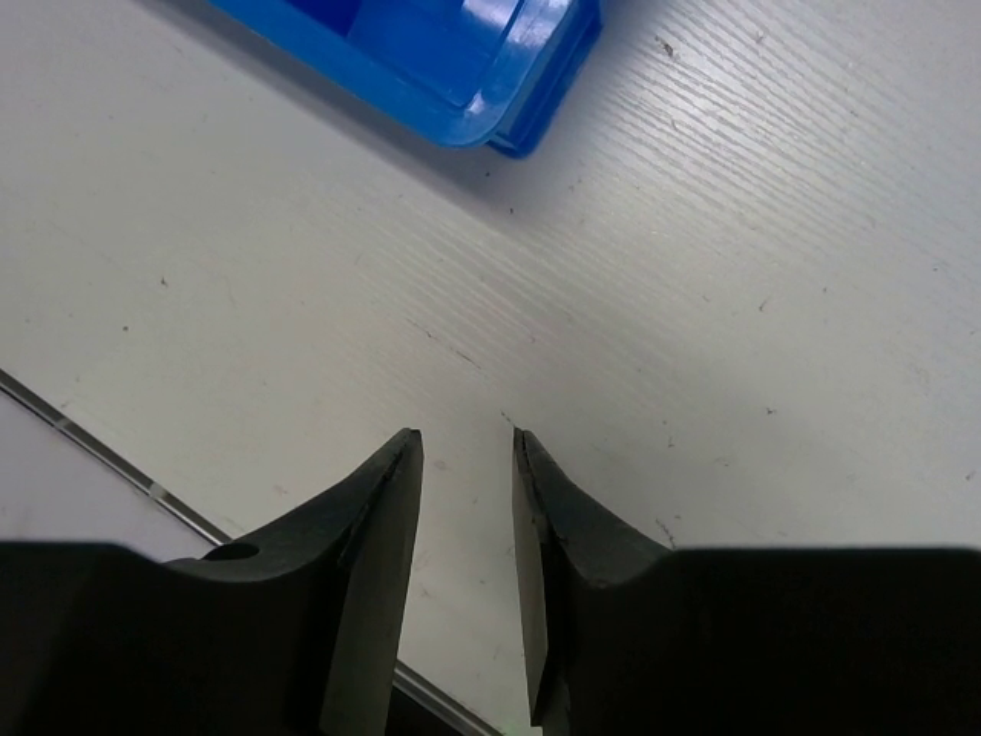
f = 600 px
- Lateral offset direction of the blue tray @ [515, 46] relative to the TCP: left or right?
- Right.
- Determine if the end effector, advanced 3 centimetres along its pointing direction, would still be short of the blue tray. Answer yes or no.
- Yes.
